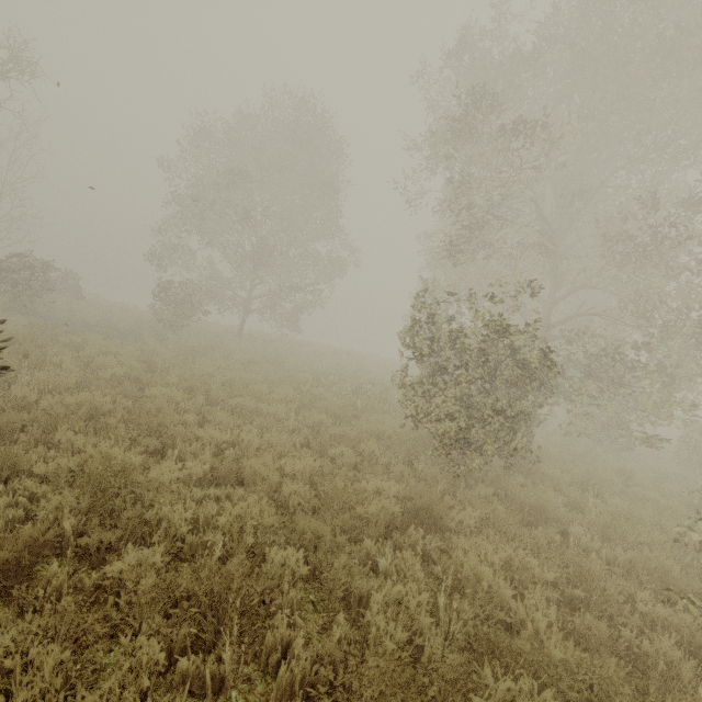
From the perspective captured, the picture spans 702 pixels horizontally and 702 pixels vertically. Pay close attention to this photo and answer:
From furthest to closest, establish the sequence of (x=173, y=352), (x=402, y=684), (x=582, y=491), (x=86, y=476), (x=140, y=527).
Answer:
(x=173, y=352) → (x=582, y=491) → (x=86, y=476) → (x=140, y=527) → (x=402, y=684)

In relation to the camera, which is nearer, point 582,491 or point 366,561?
point 366,561

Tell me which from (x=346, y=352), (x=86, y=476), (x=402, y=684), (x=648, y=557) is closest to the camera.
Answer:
(x=402, y=684)

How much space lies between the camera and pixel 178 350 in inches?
549

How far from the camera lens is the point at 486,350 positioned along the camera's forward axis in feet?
23.4

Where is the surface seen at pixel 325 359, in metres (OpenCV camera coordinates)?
(-1.62, 0.52, 22.11)

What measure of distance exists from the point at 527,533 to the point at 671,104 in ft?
46.3

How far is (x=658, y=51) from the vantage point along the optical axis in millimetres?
10367

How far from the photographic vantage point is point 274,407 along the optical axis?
28.1 feet

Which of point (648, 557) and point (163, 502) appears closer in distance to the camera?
point (163, 502)

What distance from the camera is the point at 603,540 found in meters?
5.77

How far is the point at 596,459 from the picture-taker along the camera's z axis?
452 inches

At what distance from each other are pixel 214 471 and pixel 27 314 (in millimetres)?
17933

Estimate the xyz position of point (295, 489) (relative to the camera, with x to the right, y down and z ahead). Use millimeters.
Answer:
(-801, 2007, 5078)

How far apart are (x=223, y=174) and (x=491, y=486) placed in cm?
1715

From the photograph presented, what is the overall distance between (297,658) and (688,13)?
1906 cm

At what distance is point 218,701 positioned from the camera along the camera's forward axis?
99.1 inches

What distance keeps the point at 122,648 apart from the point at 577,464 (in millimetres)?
10712

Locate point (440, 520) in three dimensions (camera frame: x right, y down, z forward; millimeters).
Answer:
(1234, 2339, 4844)

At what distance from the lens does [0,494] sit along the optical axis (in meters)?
3.77

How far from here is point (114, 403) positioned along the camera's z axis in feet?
23.9

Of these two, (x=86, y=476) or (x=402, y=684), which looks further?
(x=86, y=476)
